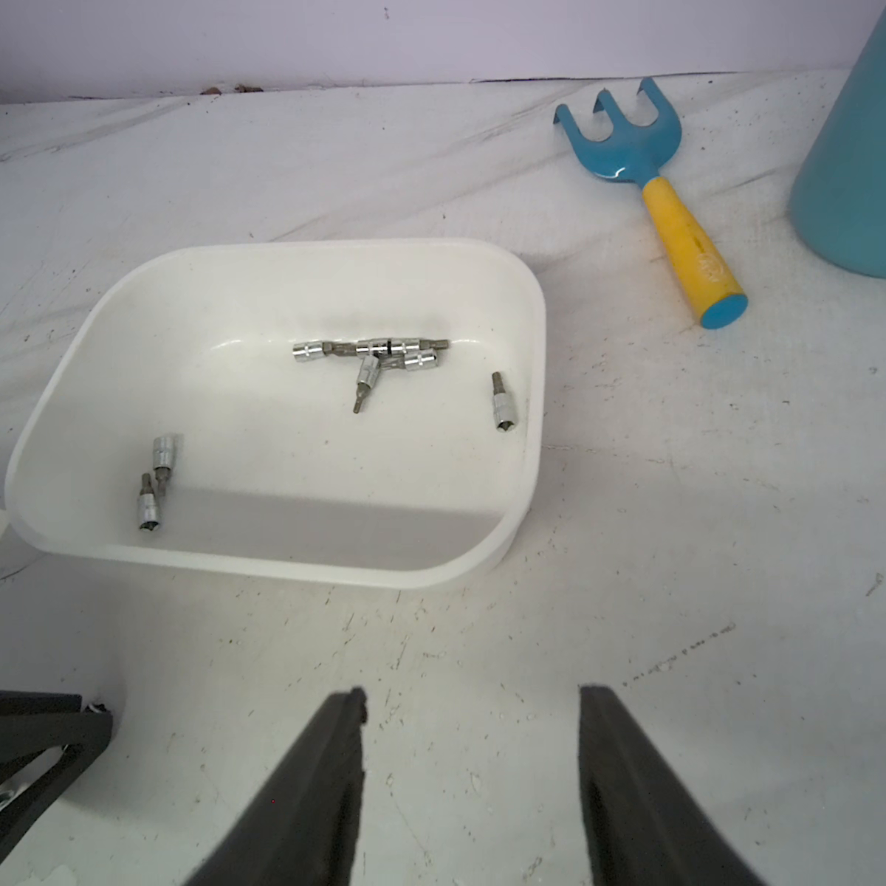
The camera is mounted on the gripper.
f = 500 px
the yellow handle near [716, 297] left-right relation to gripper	right
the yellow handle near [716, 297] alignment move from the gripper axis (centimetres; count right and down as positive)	(13, -3)
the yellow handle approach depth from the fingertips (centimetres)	21
